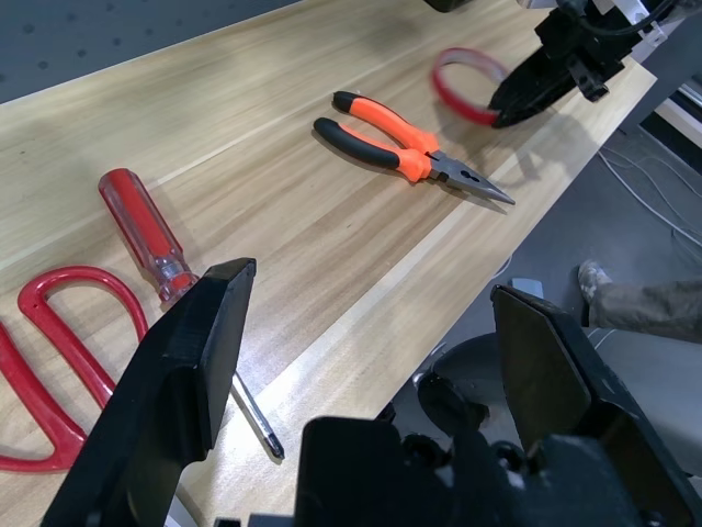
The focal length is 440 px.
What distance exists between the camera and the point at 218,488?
201 millimetres

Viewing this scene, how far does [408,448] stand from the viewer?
65 mm

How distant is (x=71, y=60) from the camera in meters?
0.267

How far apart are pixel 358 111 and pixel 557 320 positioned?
273mm

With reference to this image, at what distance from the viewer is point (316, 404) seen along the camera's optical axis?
228mm

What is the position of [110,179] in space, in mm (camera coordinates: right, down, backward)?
(-139, -51, -251)

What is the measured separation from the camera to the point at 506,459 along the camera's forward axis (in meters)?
0.065

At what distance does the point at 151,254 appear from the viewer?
239 millimetres

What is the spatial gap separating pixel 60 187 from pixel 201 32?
0.160 m

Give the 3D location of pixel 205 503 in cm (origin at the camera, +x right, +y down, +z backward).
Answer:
(-6.5, 10.8, -19.6)

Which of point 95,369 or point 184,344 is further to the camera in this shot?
point 95,369

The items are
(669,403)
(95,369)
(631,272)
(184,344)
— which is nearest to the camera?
(184,344)

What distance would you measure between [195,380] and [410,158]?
26.5 centimetres

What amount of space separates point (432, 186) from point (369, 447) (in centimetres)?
27.7

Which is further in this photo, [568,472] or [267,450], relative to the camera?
[267,450]

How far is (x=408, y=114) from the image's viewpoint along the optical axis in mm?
353

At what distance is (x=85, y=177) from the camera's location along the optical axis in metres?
0.266

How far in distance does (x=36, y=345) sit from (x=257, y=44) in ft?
0.905

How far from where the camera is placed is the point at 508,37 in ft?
1.444

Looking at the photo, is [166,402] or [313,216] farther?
[313,216]

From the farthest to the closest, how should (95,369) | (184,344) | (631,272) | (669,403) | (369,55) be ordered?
(631,272) → (369,55) → (669,403) → (95,369) → (184,344)

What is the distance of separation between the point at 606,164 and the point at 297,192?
50.90 inches

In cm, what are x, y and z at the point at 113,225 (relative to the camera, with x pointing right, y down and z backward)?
(-13.9, -2.5, -25.5)
